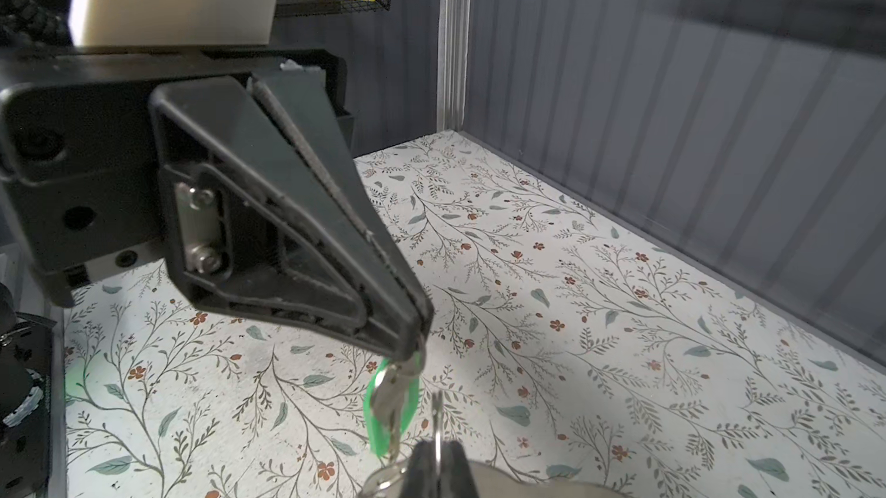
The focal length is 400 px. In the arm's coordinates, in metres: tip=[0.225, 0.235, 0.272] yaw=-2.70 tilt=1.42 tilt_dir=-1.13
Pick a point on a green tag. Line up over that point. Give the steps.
Green tag: pixel (408, 403)
Where the gripper would land: below the picture
Error right in the picture: about -0.007 m
Error up in the picture: about 0.020 m
Picture right, in the arm's axes = (cos(yaw), sin(yaw)) = (cos(-2.70), sin(-2.70)) = (-0.904, -0.427)
Picture up, in the arm's axes = (-sin(yaw), cos(yaw)) = (0.427, -0.904)
Move = error right * picture right + error up * picture up = -0.007 * (-0.904, -0.427) + 0.020 * (0.427, -0.904) = (0.015, -0.015) m
Target = tip + move = (0.225, 0.235) + (0.015, -0.015) = (0.240, 0.220) m
Distance to move = sqrt(0.015^2 + (-0.015)^2) = 0.021 m
Already lined up (within 0.02 m)? 0.021 >= 0.02, so no
